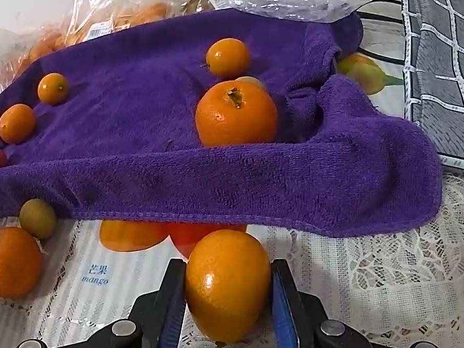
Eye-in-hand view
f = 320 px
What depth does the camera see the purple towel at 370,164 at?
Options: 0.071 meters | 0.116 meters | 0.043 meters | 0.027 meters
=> 0.116 meters
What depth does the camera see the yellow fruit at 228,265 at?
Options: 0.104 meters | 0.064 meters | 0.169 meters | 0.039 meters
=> 0.104 meters
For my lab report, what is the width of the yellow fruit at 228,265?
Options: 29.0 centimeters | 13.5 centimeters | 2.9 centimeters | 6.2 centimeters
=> 2.9 centimeters
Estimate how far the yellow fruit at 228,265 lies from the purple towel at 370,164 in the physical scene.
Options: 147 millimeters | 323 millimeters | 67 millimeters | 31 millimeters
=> 67 millimeters
